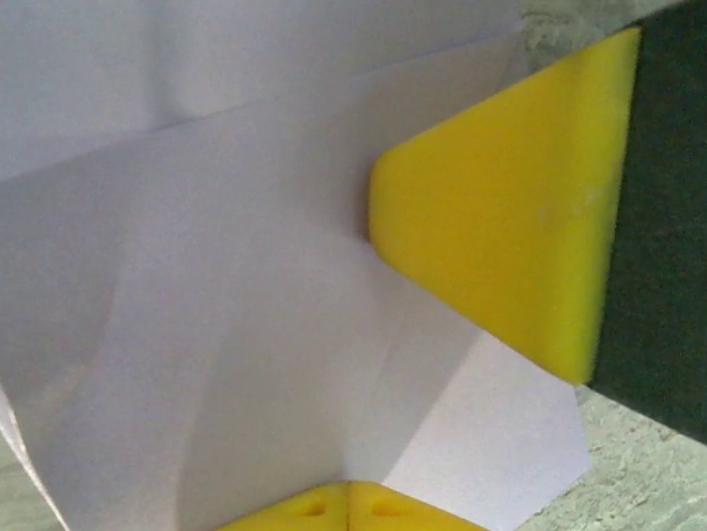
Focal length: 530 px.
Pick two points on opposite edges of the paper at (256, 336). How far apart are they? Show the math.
Physical size ≈ 5.7 cm
Edge pixels: (200, 119), (296, 491)
Size in pixels = √((296 − 200)² + (491 − 119)²) = 384 px
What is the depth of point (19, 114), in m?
0.057
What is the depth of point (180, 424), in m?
0.073
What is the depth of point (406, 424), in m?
0.097
